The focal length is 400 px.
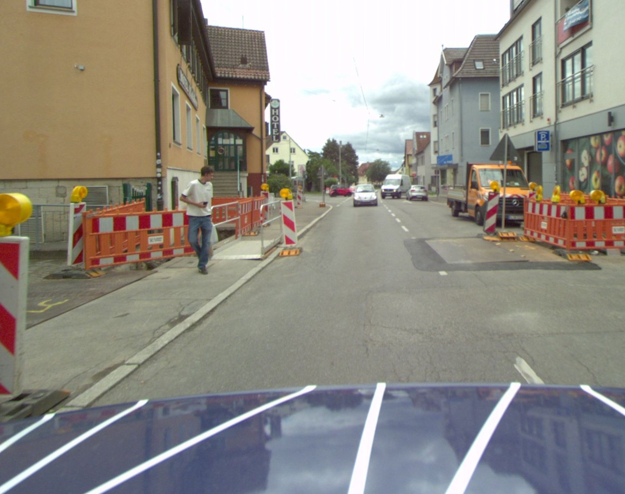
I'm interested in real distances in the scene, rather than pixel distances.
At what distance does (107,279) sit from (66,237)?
98.9 inches

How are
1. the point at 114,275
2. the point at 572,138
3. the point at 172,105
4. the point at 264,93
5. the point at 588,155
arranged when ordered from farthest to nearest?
the point at 264,93 → the point at 572,138 → the point at 588,155 → the point at 172,105 → the point at 114,275

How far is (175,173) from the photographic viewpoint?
37.6 feet

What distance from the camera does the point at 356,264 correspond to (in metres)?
8.32

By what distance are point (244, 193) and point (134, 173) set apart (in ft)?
36.9

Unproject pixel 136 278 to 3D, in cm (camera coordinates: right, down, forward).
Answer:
(-347, 56, 916)

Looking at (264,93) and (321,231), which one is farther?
(264,93)

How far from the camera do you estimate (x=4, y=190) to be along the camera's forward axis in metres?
9.75

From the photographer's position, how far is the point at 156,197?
1015 cm

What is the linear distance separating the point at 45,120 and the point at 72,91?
84cm

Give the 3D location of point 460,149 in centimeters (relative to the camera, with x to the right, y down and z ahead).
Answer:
(1306, -839, 3215)

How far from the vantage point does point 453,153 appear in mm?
34884

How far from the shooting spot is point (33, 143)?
962 centimetres

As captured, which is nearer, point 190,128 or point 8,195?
point 8,195

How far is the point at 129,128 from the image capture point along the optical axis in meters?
9.81

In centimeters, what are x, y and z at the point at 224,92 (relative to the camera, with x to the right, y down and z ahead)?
(-479, -882, 2274)

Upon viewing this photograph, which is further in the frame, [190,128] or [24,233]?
[190,128]

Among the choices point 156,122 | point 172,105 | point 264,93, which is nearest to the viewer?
point 156,122

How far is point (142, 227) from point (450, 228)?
9.80 meters

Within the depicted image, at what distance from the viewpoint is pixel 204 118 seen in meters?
20.5

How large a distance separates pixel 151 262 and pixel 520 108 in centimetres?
2077

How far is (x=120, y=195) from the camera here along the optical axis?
29.9 feet

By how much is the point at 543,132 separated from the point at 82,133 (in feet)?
57.0
